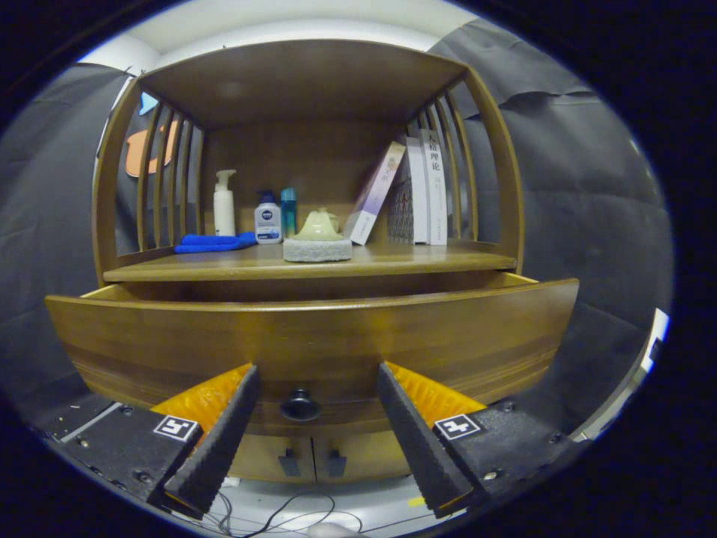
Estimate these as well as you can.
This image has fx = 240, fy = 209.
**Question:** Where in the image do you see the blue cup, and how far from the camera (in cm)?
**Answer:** I can't find the blue cup in this picture.

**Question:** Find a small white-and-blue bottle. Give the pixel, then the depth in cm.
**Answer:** (268,218), 49.1 cm

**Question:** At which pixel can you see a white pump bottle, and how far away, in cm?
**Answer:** (224,203), 42.9 cm

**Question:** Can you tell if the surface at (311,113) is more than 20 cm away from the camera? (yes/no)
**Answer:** yes

